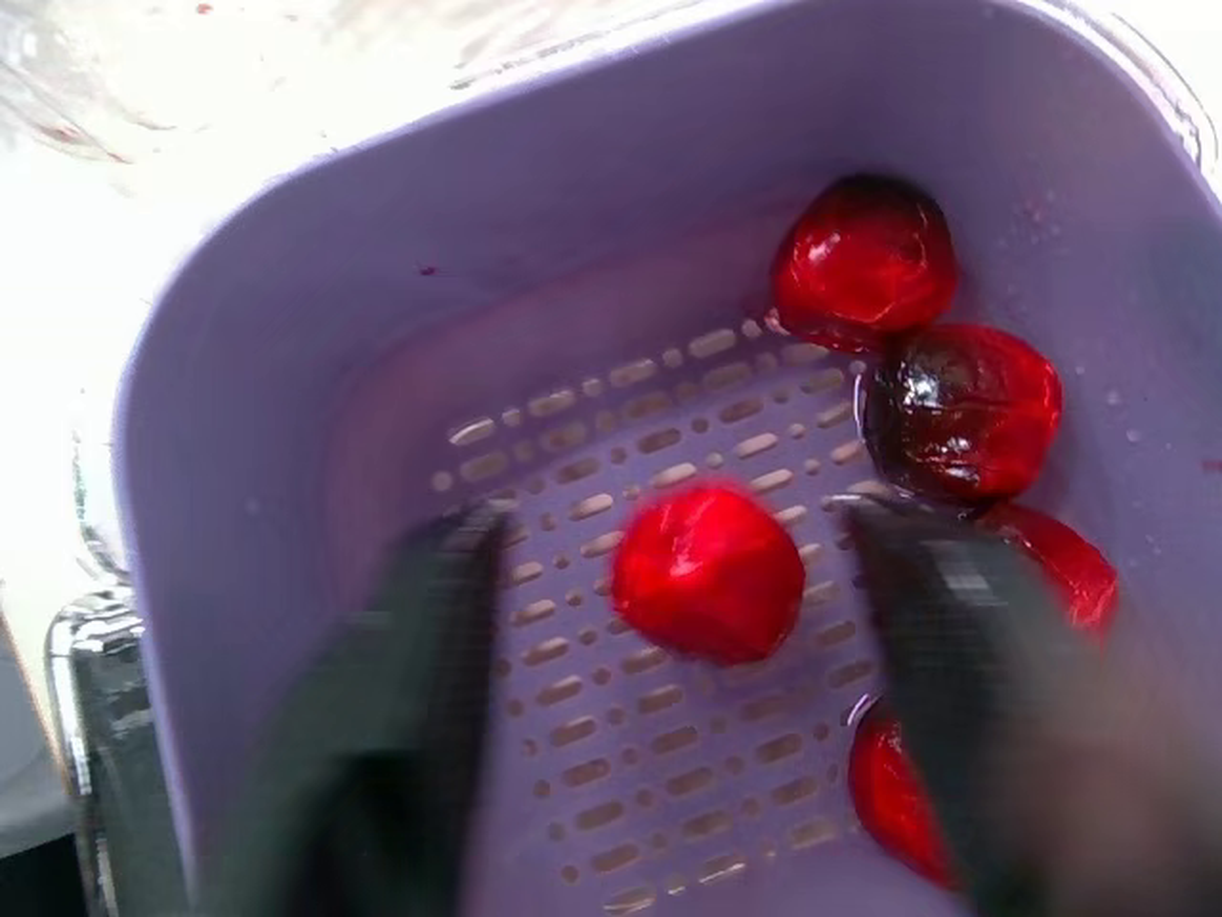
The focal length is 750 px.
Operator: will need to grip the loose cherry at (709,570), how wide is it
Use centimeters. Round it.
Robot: ~3 cm
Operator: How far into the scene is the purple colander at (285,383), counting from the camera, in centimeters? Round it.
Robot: ~13 cm
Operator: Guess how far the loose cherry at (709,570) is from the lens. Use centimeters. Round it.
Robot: ~11 cm
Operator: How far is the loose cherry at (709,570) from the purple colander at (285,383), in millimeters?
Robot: ~77 mm
